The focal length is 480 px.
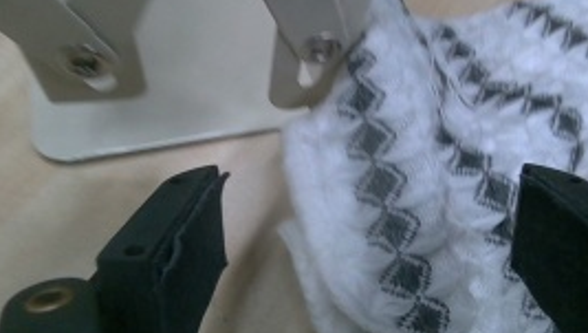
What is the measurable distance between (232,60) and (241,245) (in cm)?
6.6

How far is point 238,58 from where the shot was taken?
0.17 metres

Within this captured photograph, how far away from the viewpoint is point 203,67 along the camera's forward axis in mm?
161

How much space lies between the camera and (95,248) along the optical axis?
128 mm

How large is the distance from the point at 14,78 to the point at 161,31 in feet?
0.15

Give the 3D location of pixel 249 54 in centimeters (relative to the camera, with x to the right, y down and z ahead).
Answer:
(-1.5, -3.9, 16.6)

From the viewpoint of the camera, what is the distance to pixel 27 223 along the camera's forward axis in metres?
0.13

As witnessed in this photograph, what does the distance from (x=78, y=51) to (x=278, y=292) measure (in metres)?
0.07

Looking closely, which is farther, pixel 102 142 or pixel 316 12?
pixel 102 142

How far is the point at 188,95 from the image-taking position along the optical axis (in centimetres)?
15.4

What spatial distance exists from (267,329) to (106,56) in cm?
7.6

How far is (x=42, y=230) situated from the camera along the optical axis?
0.421 ft

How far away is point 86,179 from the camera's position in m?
0.14

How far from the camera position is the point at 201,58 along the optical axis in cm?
16.3

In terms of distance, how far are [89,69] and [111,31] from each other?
0.01 meters

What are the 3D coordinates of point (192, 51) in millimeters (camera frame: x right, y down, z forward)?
(-34, -39, 164)

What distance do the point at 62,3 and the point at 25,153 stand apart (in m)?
0.06

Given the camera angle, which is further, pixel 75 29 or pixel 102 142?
pixel 102 142

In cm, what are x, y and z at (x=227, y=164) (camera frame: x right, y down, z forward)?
(-2.0, -0.1, 14.5)

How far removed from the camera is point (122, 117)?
146 mm
